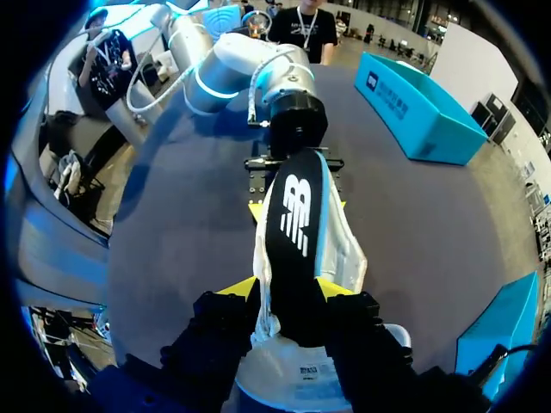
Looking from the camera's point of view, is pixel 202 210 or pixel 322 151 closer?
pixel 322 151

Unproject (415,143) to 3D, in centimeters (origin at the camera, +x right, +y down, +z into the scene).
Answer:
(27.5, -14.7, 29.9)

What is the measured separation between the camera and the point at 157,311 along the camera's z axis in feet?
0.610

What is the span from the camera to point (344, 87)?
0.476m

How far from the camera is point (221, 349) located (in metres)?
0.054

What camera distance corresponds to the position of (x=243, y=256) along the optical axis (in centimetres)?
23.4

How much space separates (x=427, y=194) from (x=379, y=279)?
21.7 cm

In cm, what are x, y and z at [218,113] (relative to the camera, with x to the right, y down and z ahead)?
(-17.3, -24.6, 38.1)

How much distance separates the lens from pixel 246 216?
26.0 centimetres

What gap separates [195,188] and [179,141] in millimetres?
157

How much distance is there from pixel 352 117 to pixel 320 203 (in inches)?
14.79

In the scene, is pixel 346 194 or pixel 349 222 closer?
pixel 349 222

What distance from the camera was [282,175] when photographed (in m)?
0.150

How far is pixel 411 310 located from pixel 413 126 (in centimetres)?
35.7

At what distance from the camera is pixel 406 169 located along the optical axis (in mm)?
319

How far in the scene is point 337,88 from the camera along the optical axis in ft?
1.530

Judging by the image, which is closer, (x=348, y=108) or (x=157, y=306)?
(x=157, y=306)
